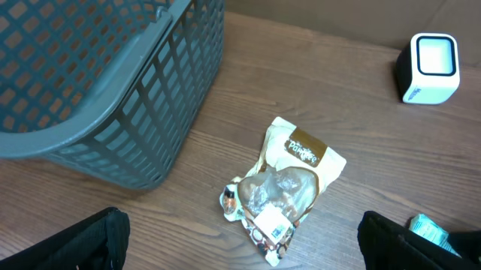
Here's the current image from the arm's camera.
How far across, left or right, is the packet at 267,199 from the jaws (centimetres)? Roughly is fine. 4 cm to the right.
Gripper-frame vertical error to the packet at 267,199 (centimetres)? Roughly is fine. 19 cm down.
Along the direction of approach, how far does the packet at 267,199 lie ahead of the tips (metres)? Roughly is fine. 0.23 m.
